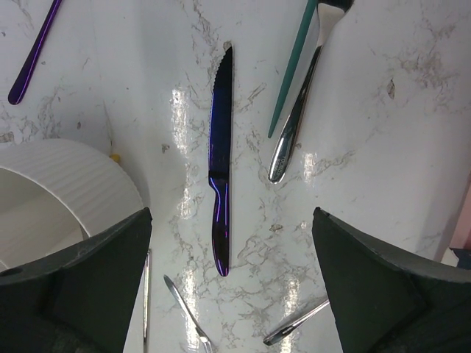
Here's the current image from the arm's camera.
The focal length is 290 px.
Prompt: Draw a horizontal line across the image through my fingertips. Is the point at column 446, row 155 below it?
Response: No.

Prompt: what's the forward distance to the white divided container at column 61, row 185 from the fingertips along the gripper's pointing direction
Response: Around 0.036 meters to go.

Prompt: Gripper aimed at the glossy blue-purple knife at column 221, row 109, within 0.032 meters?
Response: yes

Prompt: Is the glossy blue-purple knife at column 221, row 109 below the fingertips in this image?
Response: No.

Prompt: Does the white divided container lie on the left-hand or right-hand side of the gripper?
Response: I'd say left.

